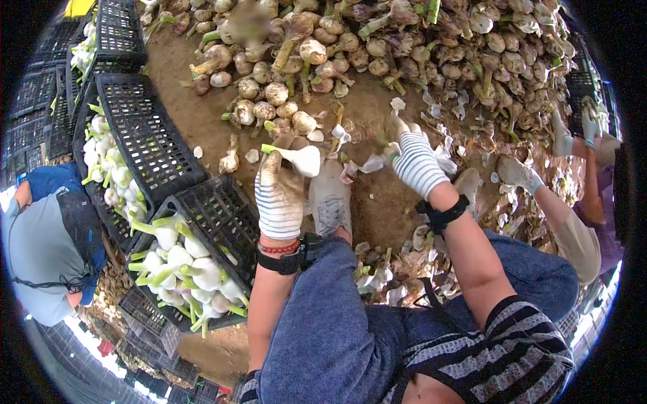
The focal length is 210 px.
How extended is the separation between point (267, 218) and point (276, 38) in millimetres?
376

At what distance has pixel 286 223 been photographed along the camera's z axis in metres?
0.289

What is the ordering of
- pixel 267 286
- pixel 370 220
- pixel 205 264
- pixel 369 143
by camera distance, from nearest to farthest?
pixel 267 286 < pixel 205 264 < pixel 369 143 < pixel 370 220

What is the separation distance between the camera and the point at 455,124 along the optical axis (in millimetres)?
433

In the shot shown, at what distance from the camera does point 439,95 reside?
39.4cm

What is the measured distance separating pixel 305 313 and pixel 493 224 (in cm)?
70.1

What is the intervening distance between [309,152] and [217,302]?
14.78 inches

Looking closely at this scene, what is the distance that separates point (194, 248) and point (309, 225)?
0.288 m

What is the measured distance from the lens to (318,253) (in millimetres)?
344

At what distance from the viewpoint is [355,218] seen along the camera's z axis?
525 millimetres

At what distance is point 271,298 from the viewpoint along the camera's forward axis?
29.2 centimetres

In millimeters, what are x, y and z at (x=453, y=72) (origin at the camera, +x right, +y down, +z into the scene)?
(316, -282, 329)

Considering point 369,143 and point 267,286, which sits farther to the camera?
point 369,143

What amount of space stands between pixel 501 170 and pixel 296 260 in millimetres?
647

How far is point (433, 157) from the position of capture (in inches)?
11.72

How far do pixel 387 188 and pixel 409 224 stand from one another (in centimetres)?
12.5

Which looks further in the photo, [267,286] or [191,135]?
[191,135]

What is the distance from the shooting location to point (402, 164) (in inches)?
12.33

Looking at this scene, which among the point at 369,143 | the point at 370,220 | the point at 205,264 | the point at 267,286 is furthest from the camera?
the point at 370,220

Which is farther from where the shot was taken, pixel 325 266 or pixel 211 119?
pixel 211 119

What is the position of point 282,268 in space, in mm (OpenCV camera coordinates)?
(-51, 112, 305)

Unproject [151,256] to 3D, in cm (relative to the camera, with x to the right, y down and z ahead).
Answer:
(-39.1, 14.4, 36.2)

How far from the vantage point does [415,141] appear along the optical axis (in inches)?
12.41
